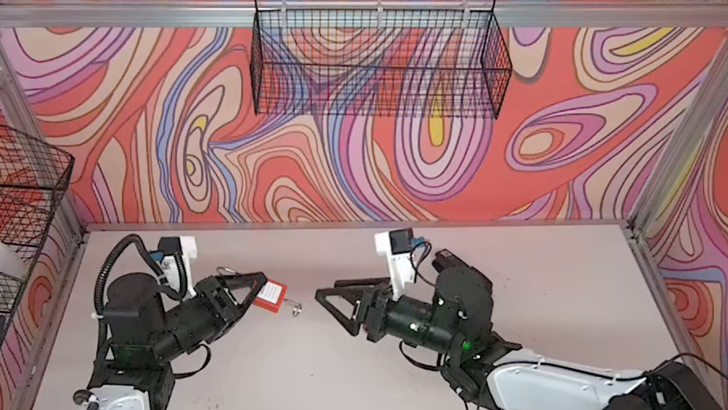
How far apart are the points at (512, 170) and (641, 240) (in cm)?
35.3
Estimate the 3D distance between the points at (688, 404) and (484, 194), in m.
0.781
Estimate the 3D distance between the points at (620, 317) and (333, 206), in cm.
60.2
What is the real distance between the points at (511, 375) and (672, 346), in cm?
57.8
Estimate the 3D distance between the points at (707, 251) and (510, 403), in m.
0.666
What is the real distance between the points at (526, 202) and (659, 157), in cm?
26.3
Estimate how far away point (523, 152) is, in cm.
116.8
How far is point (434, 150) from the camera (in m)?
1.155
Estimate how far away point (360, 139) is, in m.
1.135
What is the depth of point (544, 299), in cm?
112.6
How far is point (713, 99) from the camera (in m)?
1.042
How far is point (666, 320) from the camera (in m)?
1.103
